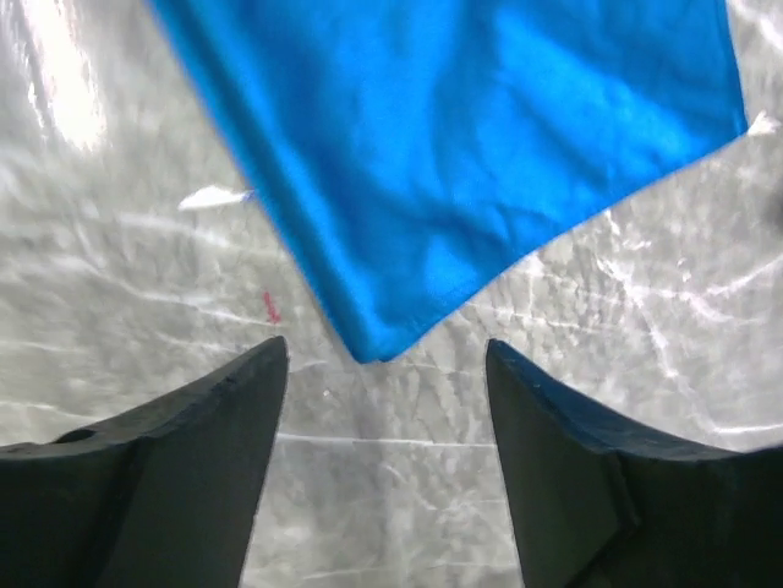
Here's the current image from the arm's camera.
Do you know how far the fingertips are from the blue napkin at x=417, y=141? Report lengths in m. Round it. 0.10 m
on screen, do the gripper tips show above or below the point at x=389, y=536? above
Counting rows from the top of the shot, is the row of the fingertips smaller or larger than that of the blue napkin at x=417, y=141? larger
